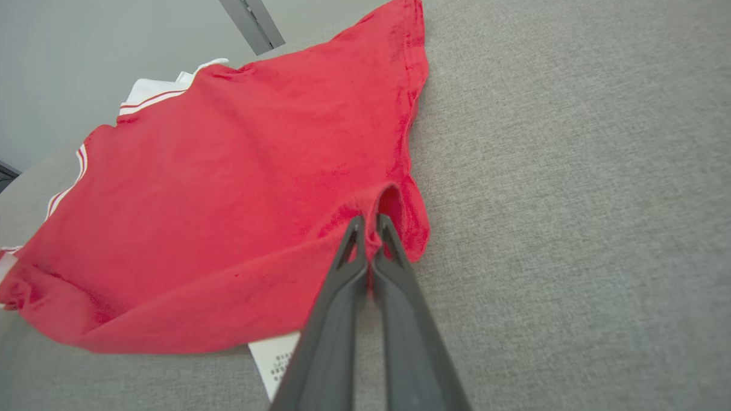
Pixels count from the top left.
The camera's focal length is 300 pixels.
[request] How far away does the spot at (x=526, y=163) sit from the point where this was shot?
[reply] It's 15.9 cm away.
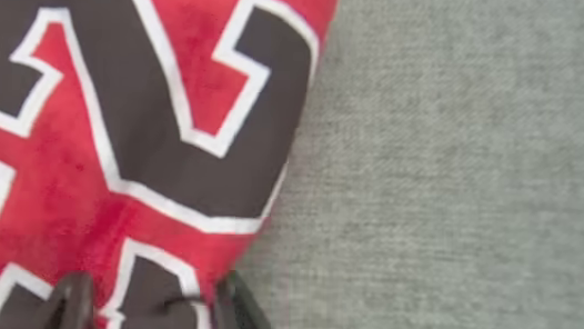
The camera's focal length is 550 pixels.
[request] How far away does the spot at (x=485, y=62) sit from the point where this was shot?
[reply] It's 12.7 cm away.
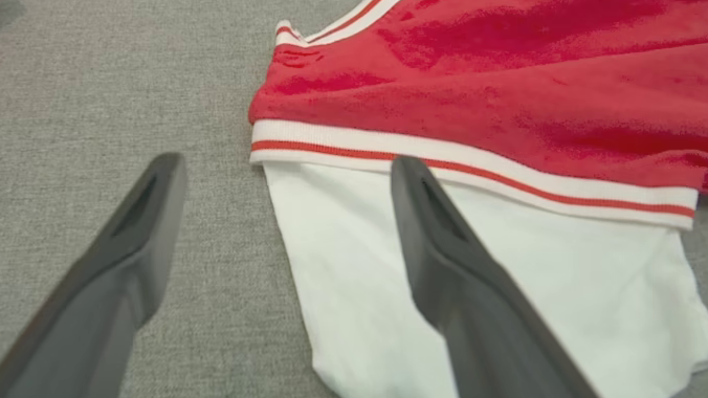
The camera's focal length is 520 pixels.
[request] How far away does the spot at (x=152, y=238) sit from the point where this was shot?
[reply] It's 7.9 cm away.
